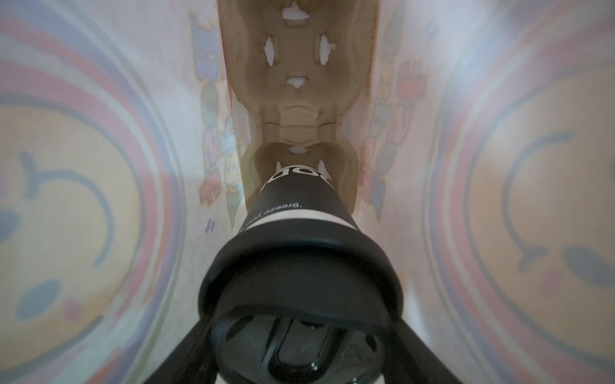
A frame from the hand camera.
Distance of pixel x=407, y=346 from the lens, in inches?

2.7 in

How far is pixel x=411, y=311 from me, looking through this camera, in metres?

0.130 m

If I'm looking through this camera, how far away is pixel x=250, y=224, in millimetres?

87 mm

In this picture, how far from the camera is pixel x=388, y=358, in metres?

0.080 m

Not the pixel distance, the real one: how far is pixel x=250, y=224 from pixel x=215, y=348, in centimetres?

4.0 cm

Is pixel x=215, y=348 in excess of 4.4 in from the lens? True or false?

false

